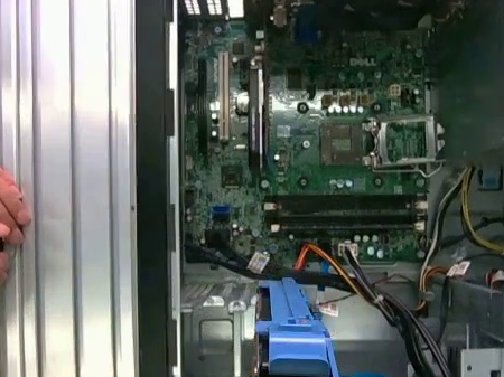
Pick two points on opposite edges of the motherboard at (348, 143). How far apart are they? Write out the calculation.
Real size ≈ 24.5 cm
Edge pixels: (185, 143), (437, 143)
Size in the image = 437 - 185 = 252 px
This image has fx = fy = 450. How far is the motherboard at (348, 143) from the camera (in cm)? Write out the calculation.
Distance from the camera = focal length * real size / size in the image = 450 * 24.5 / 252 = 43.8 cm
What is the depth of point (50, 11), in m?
0.463
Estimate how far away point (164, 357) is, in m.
0.288
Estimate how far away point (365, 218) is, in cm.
44.0
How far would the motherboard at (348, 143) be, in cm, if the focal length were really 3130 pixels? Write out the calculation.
Distance from the camera = focal length * real size / size in the image = 3130 * 24.5 / 252 = 304.3 cm
